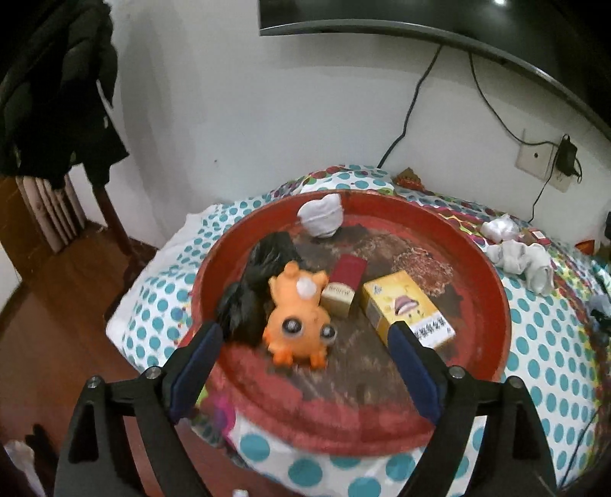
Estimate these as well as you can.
[request] Would the round red tray @ x=492, y=306 sit on the left once the photo is rotated through 180 degrees?
[reply] yes
[request] Would an on-camera flash light the orange toy more strongly than the rolled white sock @ x=320, y=219?
[reply] yes
[request] If the two were slid sideways, each keeping its distance from the camera, until they overlapped in the picture, which of the orange toy or the rolled white sock @ x=320, y=219 would be on top?
[reply] the orange toy
